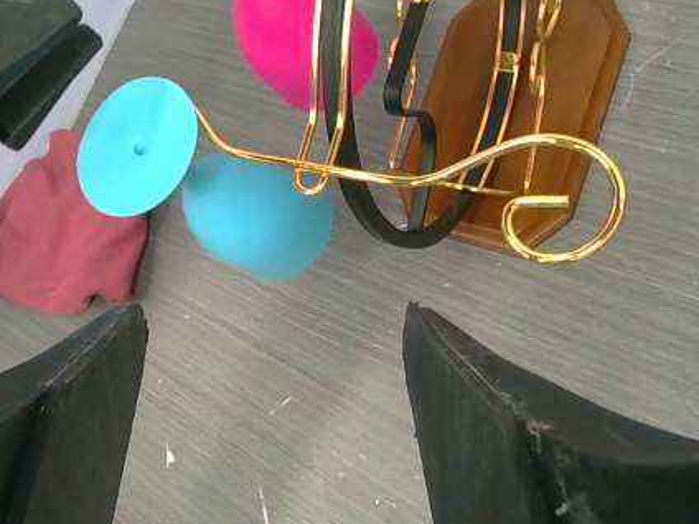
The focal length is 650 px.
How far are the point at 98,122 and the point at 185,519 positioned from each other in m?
0.37

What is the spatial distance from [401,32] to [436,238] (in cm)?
14.3

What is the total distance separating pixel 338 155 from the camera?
28.4cm

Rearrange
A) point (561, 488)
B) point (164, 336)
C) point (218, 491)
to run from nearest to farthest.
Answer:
1. point (561, 488)
2. point (218, 491)
3. point (164, 336)

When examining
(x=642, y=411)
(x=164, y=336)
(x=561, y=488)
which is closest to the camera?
(x=561, y=488)

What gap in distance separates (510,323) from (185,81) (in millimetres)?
412

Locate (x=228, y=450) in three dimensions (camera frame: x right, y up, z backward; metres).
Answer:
(-0.105, -0.162, -0.554)

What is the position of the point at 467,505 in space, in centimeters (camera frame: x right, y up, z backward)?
(1.8, -3.8, -10.4)

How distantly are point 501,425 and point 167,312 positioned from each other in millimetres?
558

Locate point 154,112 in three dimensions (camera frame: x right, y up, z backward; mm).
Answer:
(-99, 76, -319)

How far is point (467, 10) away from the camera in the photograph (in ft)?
1.80

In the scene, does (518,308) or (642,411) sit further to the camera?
(518,308)

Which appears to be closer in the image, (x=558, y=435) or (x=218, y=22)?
(x=558, y=435)

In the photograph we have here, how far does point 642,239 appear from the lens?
46.9cm

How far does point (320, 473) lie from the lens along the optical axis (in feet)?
1.70

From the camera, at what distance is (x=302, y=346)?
54.9 centimetres

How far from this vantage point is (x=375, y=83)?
0.57 m

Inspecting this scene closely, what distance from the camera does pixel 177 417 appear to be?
58.1 cm

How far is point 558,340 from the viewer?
1.558 ft

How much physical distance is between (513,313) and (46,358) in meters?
0.42

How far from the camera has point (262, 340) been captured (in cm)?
56.5

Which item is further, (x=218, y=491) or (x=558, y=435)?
(x=218, y=491)

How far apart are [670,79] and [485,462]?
0.47 m
